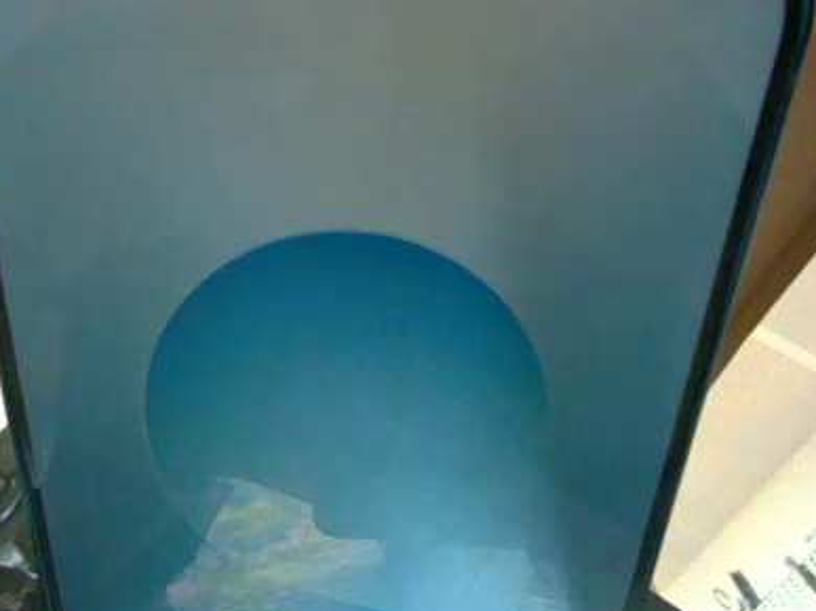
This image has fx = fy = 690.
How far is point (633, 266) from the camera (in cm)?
7.2
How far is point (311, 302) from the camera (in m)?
0.075
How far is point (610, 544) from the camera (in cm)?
8.6
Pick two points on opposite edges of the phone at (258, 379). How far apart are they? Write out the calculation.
Real span: about 8.0 cm
Edges: (3, 379), (707, 379)
Span in the image = 707 - 3 = 704 px
